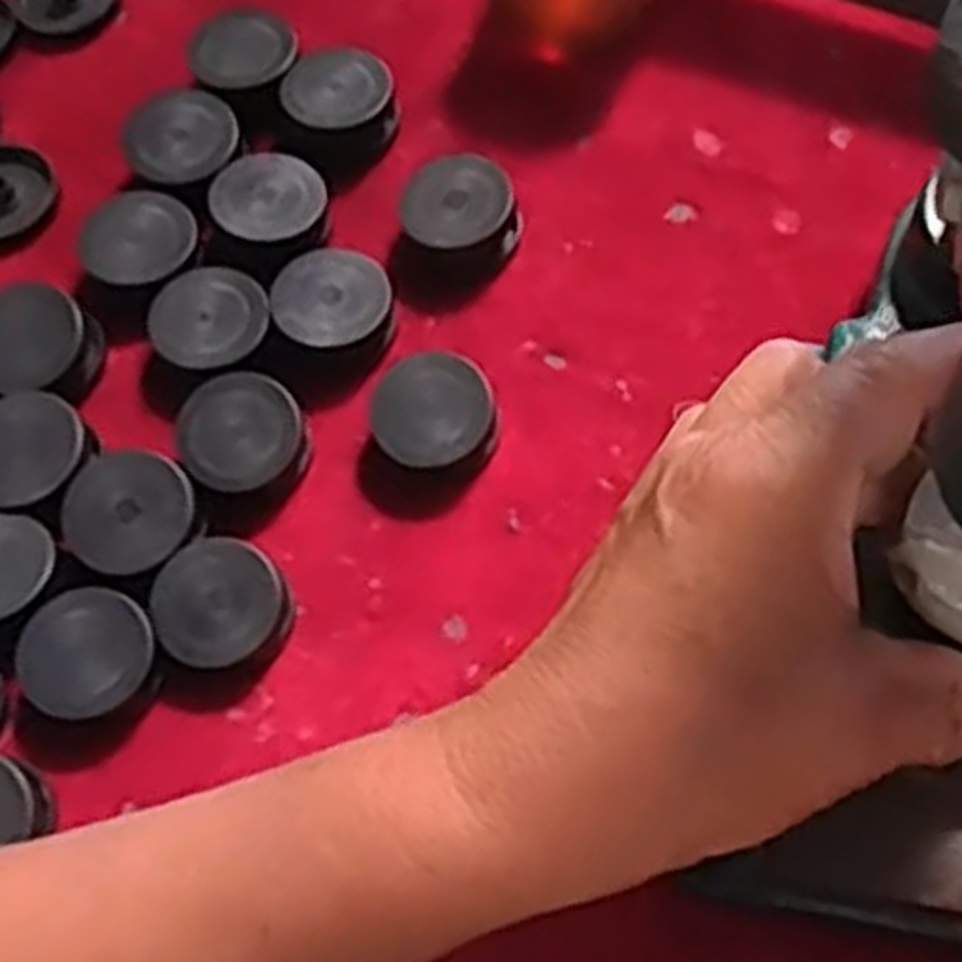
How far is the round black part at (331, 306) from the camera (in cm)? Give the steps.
Edge pixels: (269, 299), (393, 299)
True size ≈ 3.5 cm
Apparent size = 393 − 269 = 124 px
Focal length ≈ 1310 px
Depth = focal length × true size ÷ apparent size = 1310 × 3.5 ÷ 124 = 37.0 cm
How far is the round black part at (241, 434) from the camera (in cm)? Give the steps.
Edge pixels: (175, 434), (307, 434)
True size ≈ 3.6 cm
Apparent size = 307 − 175 = 132 px
Depth = focal length × true size ÷ apparent size = 1310 × 3.6 ÷ 132 = 35.7 cm
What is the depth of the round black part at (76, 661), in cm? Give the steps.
Edge pixels: (15, 653), (154, 653)
True size ≈ 3.6 cm
Apparent size = 154 − 15 = 139 px
Depth = focal length × true size ÷ apparent size = 1310 × 3.6 ÷ 139 = 33.9 cm
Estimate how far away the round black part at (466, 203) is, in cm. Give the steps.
Edge pixels: (397, 211), (517, 211)
True size ≈ 3.5 cm
Apparent size = 517 − 397 = 120 px
Depth = focal length × true size ÷ apparent size = 1310 × 3.5 ÷ 120 = 38.2 cm
